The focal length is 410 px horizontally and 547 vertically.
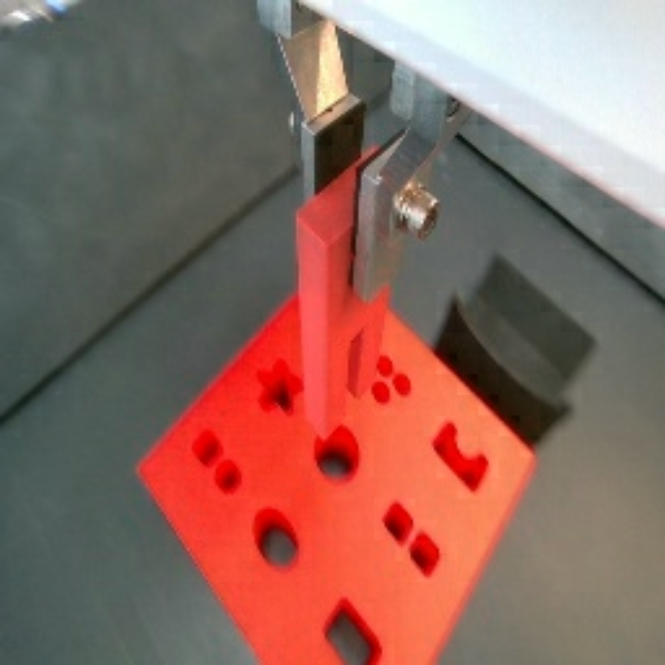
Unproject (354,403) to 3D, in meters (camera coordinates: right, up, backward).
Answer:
(0.025, -0.044, -0.345)

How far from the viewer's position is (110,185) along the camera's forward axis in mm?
403

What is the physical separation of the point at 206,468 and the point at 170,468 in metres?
0.029

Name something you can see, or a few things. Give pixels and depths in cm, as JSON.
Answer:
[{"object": "red block", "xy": [351, 481], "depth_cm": 31.9}]

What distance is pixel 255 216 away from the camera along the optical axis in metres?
0.491

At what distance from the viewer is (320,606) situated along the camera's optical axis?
28.3cm

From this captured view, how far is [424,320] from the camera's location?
17.29 inches

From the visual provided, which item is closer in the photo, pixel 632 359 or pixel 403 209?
pixel 403 209

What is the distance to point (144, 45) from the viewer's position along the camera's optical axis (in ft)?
1.321

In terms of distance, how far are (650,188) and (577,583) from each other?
368 millimetres

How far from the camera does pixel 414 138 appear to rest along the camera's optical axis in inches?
4.27

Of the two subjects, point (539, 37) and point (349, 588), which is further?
point (349, 588)

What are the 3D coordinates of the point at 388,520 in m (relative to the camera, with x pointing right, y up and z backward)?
(0.051, -0.112, -0.326)

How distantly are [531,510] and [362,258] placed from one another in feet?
1.053

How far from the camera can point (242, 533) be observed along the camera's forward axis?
30.1 centimetres

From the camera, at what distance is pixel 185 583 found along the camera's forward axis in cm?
33.1

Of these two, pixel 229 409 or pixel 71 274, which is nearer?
pixel 229 409

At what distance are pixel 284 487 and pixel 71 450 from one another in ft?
0.689
